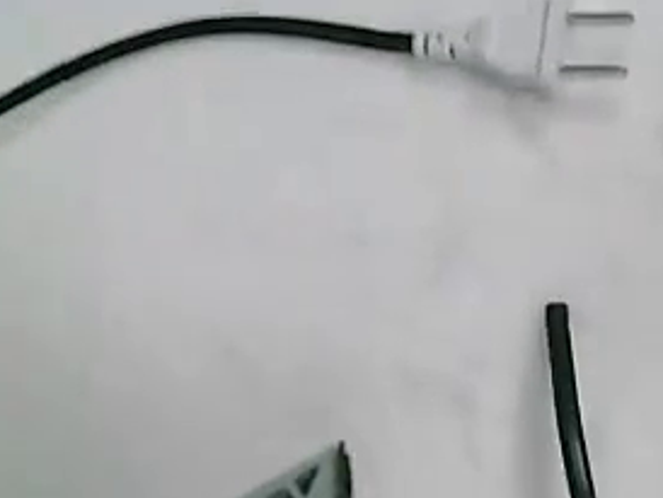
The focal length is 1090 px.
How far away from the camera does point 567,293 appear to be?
0.254 m

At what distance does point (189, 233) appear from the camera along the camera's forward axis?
0.967ft

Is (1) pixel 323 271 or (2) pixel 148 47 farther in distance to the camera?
(2) pixel 148 47

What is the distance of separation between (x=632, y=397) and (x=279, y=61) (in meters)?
0.128

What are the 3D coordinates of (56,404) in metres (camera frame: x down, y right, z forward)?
(0.042, -0.074, 0.301)

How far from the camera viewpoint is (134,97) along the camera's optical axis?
309 mm

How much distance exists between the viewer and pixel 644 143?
0.253m

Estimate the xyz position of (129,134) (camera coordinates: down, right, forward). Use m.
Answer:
(-0.032, -0.055, 0.308)

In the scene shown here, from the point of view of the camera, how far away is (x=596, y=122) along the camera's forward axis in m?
0.258

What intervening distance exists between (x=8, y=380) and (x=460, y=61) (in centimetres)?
15.1

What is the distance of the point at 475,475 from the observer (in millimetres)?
254

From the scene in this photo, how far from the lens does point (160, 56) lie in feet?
1.012

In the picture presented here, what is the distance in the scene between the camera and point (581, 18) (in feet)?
0.842

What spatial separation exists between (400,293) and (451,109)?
0.048 meters

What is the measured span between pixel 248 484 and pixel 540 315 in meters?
0.086

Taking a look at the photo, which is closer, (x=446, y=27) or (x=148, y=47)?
(x=446, y=27)

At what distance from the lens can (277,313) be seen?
0.922 ft

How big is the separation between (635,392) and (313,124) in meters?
0.107

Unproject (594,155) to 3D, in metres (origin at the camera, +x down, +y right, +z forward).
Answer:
(-0.022, 0.062, 0.257)

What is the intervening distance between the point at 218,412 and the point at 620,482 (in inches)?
4.06
